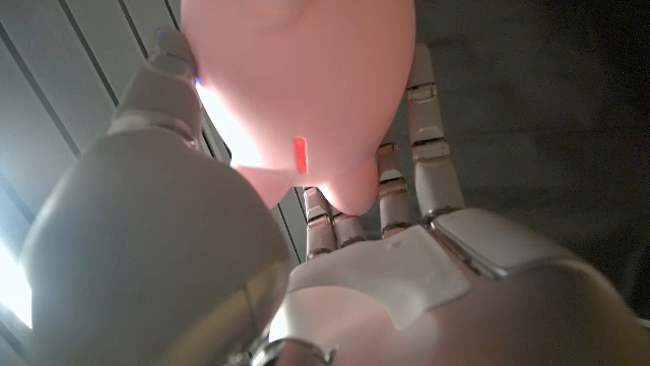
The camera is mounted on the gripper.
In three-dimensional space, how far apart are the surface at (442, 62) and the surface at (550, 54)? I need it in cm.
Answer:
17.7 cm
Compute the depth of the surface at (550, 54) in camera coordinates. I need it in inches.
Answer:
15.8 in
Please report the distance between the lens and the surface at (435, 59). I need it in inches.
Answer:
20.3 in
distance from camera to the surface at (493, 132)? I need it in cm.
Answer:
49.2 cm
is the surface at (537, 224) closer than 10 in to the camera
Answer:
No
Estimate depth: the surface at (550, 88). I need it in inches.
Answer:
16.4 in
